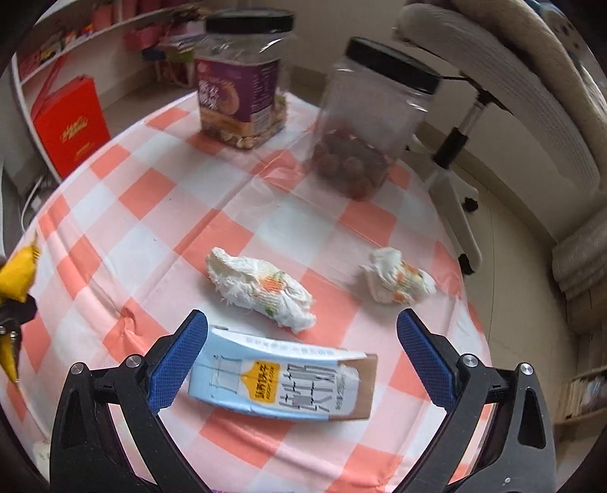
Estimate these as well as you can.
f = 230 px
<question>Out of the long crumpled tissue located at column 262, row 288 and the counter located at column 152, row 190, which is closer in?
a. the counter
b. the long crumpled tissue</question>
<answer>b.</answer>
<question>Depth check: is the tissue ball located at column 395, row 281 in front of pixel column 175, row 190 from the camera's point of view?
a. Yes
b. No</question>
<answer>a.</answer>
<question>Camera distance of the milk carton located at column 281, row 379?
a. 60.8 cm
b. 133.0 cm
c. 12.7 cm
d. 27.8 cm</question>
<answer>c.</answer>
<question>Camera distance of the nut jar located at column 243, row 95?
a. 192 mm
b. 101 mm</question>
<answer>a.</answer>
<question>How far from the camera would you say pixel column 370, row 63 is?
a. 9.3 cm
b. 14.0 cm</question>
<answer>b.</answer>
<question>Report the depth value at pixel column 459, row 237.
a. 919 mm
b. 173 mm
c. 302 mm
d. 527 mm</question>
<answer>d.</answer>
